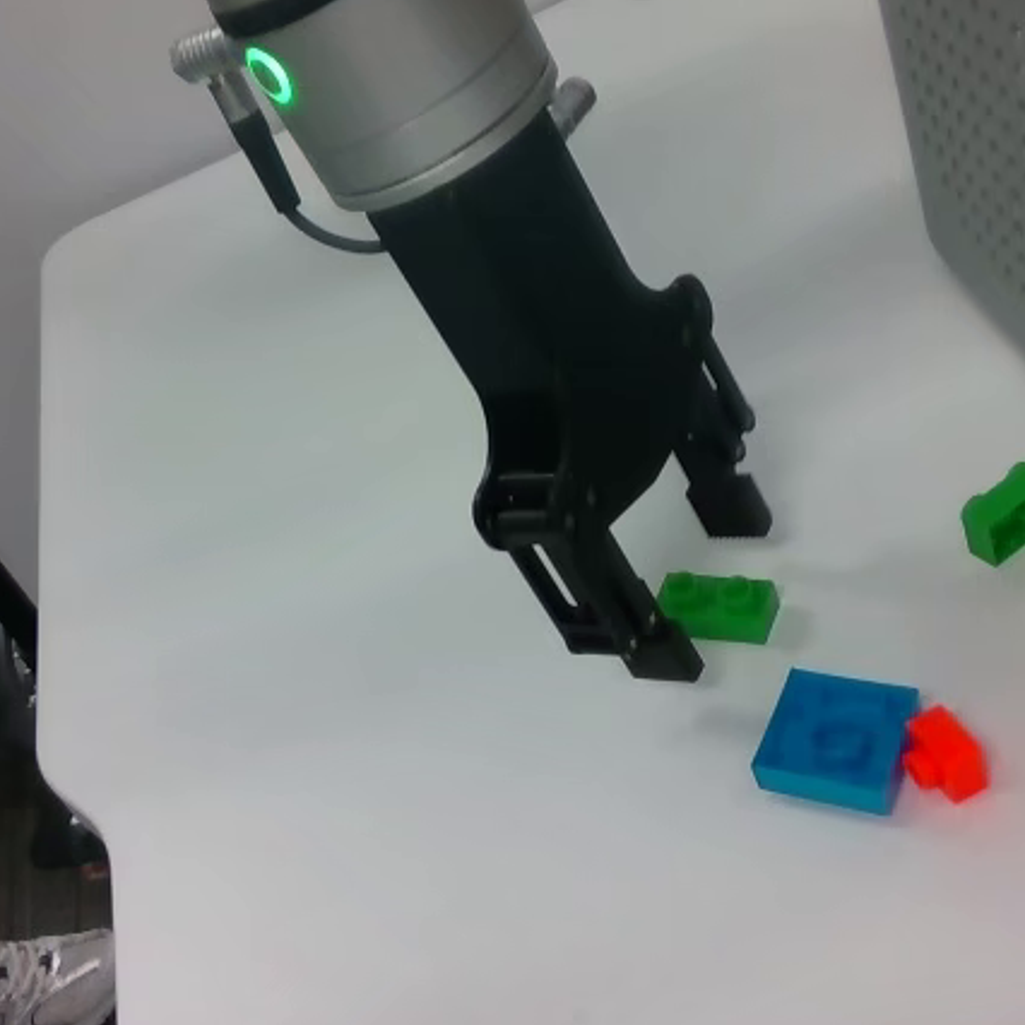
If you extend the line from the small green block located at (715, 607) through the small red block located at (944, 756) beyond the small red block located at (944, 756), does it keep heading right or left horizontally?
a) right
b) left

a

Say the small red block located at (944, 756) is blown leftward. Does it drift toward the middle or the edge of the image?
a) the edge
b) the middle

b

